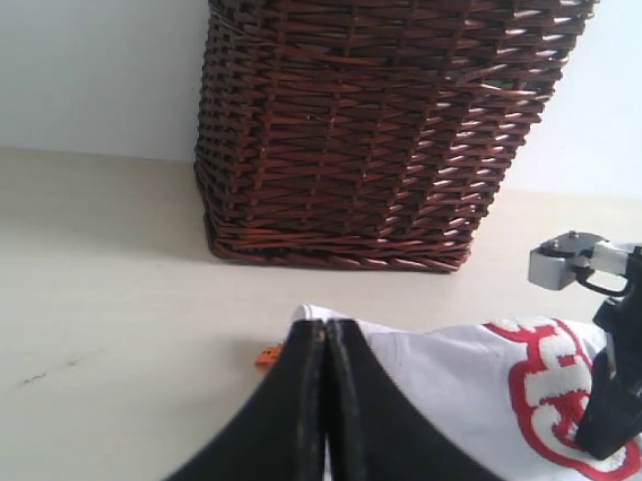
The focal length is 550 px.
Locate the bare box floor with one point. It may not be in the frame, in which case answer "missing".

missing

What distance separates the T-shirt at x=445, y=361 from the surface at x=175, y=197? It may not be in the frame, in which case answer "missing".

342 millimeters

